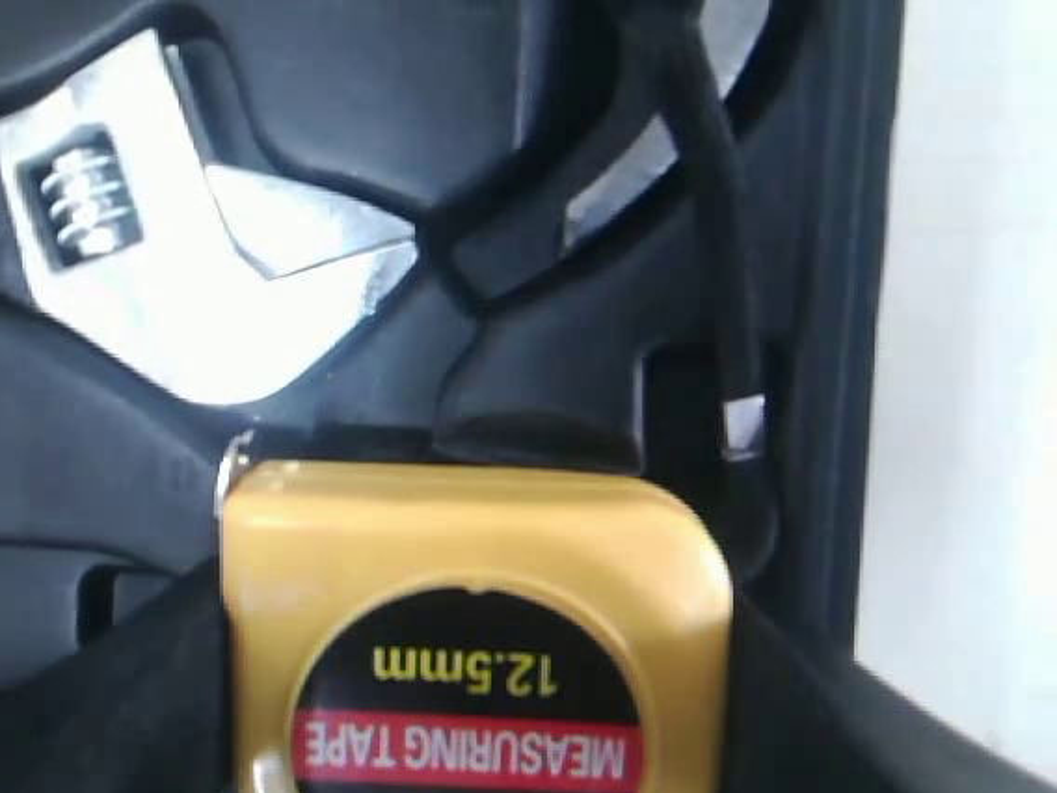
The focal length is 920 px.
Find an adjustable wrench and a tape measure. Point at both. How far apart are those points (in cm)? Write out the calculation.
Adjustable wrench: pixel (147, 244), depth ~ 11.4 cm
Tape measure: pixel (471, 691), depth ~ 9.6 cm
Gap across the image ~ 6.4 cm
Depth gap = 11.4 - 9.6 = 1.8 cm
Straight-line distance = sqrt(gap across the image**2 + depth gap**2) = sqrt(6.4**2 + 1.8**2) = 6.6 cm
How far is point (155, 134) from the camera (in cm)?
11.3
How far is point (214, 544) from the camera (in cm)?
11.9
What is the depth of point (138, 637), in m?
0.091
